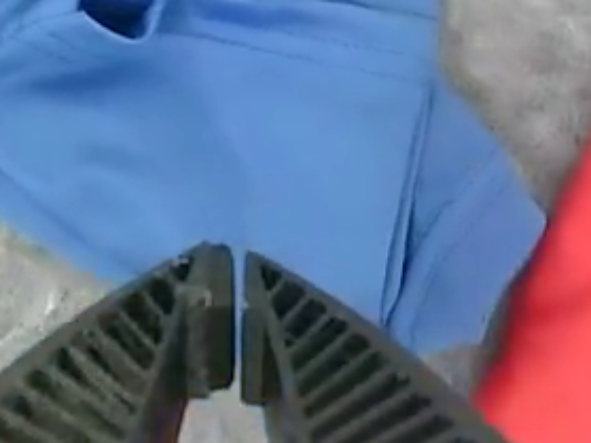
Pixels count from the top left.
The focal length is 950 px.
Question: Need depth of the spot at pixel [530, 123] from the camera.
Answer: 0.281 m

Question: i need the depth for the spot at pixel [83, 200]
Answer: 0.247 m

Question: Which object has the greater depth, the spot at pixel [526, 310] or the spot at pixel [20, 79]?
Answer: the spot at pixel [526, 310]

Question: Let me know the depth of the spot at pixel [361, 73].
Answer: 0.252 m

